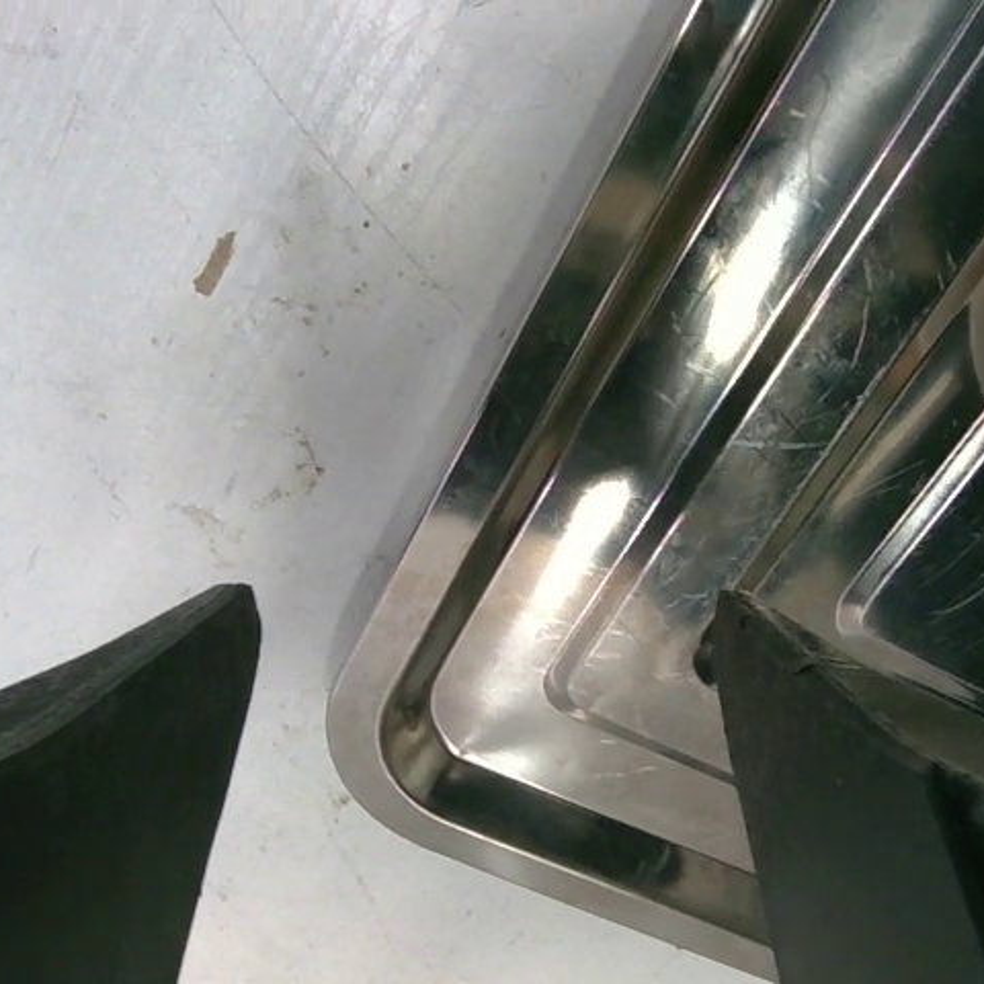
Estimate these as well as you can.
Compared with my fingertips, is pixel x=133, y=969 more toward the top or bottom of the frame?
bottom
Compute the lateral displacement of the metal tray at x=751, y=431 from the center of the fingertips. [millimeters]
49mm right
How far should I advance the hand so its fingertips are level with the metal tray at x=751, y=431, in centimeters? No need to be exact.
3cm
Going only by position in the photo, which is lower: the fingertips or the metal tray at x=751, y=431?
the fingertips
